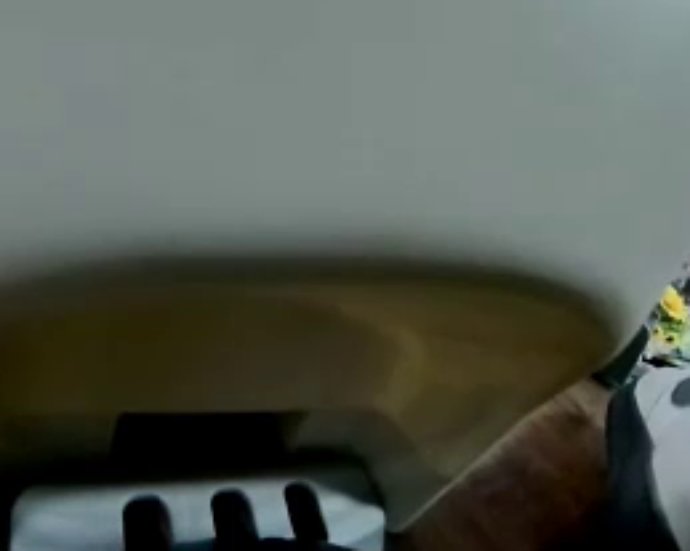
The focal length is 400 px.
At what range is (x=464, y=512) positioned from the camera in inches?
6.86

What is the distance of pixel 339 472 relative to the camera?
0.123 m

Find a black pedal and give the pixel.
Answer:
[233, 523]

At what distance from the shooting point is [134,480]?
9.5 cm

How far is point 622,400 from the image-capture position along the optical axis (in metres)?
0.282

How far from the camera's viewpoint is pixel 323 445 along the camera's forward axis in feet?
0.420

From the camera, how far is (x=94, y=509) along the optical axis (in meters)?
0.087
